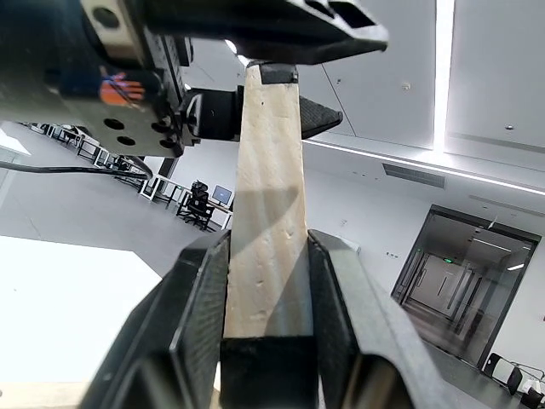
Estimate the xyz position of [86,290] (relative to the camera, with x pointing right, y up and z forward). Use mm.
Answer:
(-343, -132, 480)

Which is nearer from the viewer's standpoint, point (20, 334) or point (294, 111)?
point (294, 111)

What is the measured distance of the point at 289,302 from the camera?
8.5cm

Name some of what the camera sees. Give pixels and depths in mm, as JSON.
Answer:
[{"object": "leg", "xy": [267, 187], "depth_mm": 102}]

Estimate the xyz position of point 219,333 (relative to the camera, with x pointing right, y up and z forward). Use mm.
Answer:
(-16, -35, 79)

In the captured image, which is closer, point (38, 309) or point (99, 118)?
point (99, 118)

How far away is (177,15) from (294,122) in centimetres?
5.9

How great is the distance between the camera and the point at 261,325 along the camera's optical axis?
0.269 feet

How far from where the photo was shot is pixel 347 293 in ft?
0.204

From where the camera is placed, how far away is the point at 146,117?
10.6 centimetres

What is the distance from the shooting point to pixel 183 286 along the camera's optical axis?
64mm

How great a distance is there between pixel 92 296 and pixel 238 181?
50.9 centimetres

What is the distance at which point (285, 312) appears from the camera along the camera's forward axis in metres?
0.084

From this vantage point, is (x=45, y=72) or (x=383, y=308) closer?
(x=383, y=308)

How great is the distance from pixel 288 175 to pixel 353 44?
4.7 centimetres

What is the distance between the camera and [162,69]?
0.327 ft

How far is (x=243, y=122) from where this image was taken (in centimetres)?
11.4
